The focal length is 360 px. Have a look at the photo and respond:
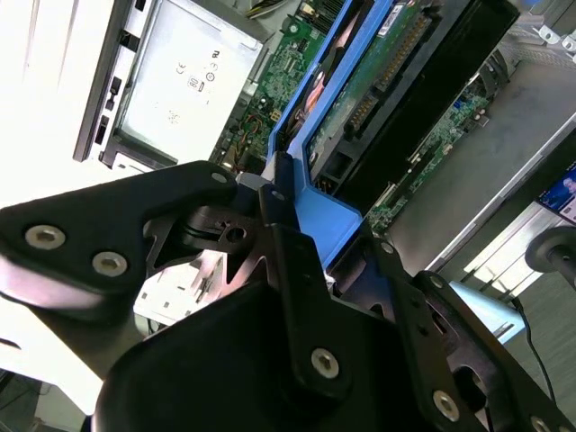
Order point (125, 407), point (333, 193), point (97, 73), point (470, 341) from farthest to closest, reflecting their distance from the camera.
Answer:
1. point (97, 73)
2. point (333, 193)
3. point (470, 341)
4. point (125, 407)

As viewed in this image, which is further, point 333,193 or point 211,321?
point 333,193

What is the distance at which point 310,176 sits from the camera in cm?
13.9

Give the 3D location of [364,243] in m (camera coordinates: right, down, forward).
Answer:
(0.028, 0.011, 0.131)

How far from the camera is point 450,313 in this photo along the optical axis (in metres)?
0.11

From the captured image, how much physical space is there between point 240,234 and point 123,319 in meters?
0.05

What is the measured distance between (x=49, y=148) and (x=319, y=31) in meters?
0.39

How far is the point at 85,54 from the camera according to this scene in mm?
417

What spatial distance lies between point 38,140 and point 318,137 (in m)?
0.48

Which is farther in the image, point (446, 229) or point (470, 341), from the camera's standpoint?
point (446, 229)

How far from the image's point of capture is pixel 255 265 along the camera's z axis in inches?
3.82

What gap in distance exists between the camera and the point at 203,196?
0.10 meters

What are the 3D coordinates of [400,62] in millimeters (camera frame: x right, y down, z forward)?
(38, -50, 118)

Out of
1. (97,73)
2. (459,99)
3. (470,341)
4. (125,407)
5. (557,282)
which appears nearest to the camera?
(125,407)

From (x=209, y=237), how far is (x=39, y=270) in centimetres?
5.3

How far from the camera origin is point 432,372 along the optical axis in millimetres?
76

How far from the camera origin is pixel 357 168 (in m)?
0.13

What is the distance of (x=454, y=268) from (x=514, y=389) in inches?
10.73

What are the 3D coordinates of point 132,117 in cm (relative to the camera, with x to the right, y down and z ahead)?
(-12.7, -7.9, 29.1)

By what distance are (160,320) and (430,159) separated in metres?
0.52

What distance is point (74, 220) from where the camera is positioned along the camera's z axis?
7.2cm

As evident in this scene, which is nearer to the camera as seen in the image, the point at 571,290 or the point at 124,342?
the point at 124,342

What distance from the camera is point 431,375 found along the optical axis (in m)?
0.07
